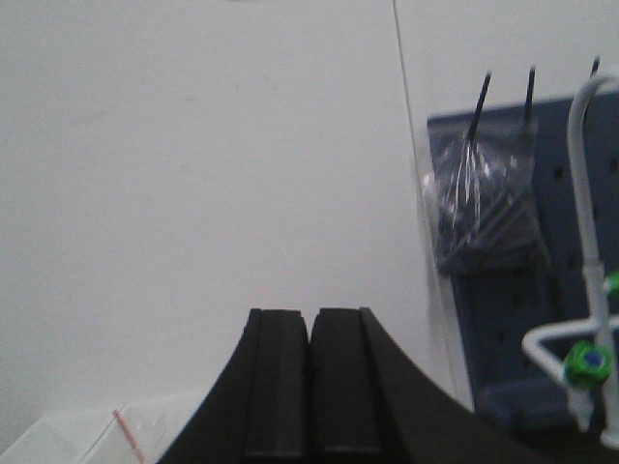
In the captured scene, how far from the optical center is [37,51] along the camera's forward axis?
815 millimetres

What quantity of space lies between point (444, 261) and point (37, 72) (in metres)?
0.75

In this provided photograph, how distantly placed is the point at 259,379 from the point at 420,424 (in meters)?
0.03

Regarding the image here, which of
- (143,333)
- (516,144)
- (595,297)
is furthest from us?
(143,333)

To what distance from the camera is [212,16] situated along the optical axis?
81.0 cm

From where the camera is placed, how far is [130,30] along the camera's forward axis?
81.1 centimetres

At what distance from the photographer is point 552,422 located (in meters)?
0.73

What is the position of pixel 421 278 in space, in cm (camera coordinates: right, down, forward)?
(19.8, 10.8, 85.2)

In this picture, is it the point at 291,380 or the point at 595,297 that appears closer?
the point at 291,380

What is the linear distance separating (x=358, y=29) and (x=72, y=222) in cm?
59.7

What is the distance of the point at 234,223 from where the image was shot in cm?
84.6

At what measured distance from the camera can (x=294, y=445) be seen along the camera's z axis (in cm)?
7.2

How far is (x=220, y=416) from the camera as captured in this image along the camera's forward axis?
7.7 cm

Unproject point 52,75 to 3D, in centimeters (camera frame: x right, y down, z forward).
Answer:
(-43.4, -24.1, 81.9)

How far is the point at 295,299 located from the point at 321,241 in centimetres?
11.5

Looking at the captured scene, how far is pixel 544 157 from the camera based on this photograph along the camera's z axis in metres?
0.79

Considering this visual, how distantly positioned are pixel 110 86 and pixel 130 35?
0.09m

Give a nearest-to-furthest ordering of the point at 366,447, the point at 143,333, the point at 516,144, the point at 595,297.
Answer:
the point at 366,447 → the point at 595,297 → the point at 516,144 → the point at 143,333

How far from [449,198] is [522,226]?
0.12m

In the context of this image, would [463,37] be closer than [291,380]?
No

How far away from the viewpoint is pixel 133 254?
853 mm

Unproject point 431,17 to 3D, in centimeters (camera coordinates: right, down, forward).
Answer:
(20.6, -33.8, 81.5)

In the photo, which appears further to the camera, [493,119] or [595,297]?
[493,119]
